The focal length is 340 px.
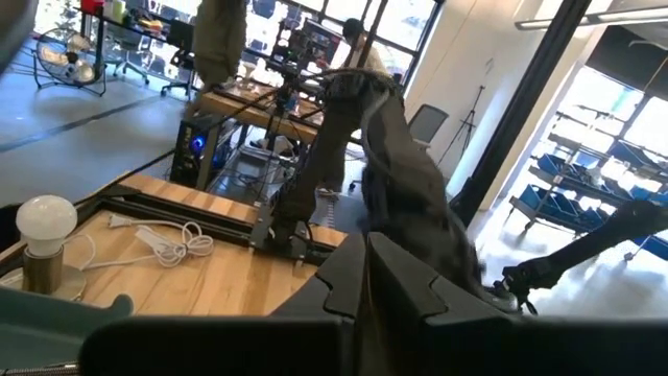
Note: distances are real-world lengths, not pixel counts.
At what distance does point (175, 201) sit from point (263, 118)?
3.576 ft

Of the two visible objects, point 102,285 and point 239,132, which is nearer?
point 102,285

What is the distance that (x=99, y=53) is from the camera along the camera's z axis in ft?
11.702

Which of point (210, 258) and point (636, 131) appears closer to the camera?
point (210, 258)

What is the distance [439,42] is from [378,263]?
14.699 ft

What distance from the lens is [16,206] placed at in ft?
1.753

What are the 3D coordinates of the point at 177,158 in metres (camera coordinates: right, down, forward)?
(-1.089, -0.227, 2.317)

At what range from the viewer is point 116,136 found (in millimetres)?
2848

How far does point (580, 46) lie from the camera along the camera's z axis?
3581mm

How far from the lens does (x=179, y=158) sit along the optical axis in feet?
7.602

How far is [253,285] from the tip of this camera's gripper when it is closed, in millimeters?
563

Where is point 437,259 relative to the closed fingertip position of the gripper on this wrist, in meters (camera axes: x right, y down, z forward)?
(0.065, 0.031, 0.139)

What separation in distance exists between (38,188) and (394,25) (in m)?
3.722

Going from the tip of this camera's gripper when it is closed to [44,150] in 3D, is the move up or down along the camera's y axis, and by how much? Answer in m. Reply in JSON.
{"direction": "up", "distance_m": 0.296}

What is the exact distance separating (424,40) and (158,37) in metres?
2.987

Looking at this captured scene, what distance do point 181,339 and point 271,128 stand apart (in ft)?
5.915

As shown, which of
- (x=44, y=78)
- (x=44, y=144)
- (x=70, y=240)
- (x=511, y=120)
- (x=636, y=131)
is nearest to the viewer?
(x=70, y=240)

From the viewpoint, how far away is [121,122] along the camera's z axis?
10.202 ft

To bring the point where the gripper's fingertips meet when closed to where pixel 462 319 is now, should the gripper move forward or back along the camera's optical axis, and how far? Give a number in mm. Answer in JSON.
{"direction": "back", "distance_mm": 53}

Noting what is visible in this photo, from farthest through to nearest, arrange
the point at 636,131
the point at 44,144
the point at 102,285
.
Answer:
the point at 636,131
the point at 44,144
the point at 102,285

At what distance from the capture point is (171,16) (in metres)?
3.650

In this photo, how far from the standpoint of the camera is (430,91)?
13.856 ft

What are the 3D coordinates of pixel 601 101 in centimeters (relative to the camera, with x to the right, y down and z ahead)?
(334.3, -112.5, 421.1)

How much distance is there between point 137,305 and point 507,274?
0.810 m

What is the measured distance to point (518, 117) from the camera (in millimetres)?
641

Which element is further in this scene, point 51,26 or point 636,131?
point 636,131

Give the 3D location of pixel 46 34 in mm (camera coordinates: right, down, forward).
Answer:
(-3006, -1619, 3473)
